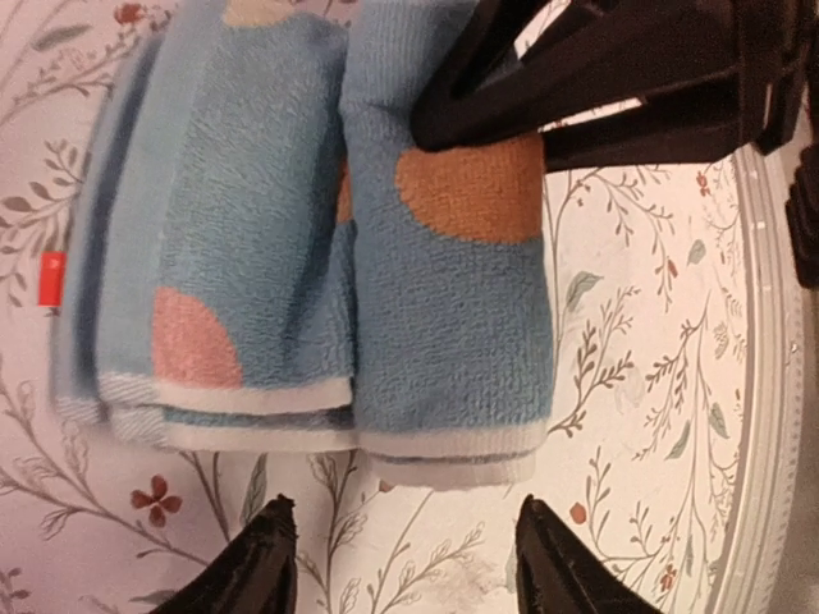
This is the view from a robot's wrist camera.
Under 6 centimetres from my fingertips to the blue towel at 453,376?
yes
